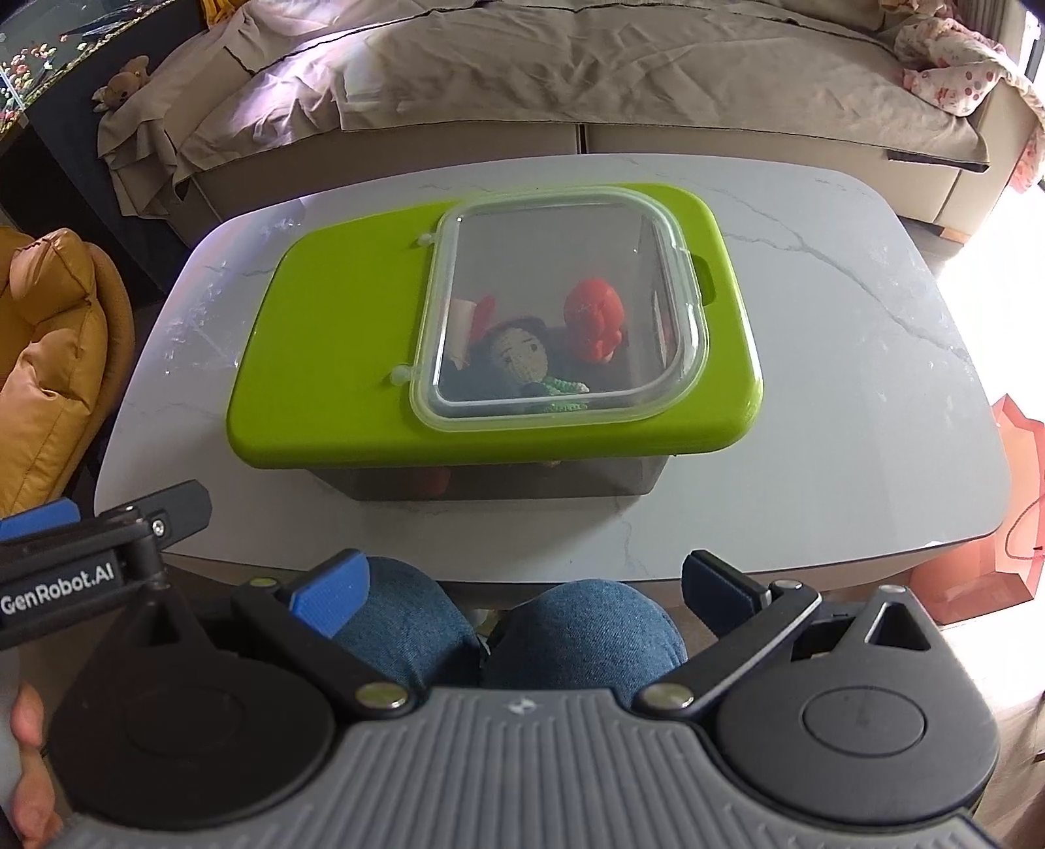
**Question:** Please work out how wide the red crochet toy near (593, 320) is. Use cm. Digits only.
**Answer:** 3.9

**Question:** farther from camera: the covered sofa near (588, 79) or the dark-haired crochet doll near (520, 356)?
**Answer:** covered sofa

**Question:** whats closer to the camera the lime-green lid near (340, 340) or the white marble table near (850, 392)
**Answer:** lime-green lid

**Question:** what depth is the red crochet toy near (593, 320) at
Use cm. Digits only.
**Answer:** 30.4

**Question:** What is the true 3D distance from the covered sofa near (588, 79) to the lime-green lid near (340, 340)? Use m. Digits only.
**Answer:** 0.892

